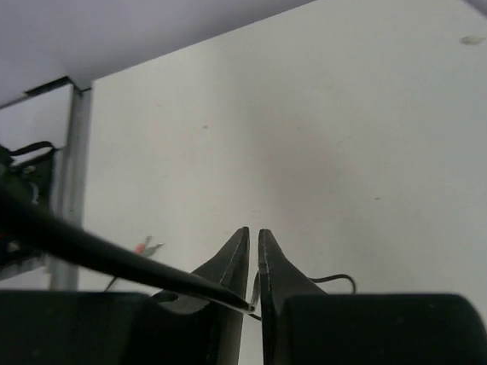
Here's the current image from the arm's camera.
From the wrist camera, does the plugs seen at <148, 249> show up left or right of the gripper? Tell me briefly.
The answer is left.
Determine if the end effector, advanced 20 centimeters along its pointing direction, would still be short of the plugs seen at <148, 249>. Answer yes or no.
No.
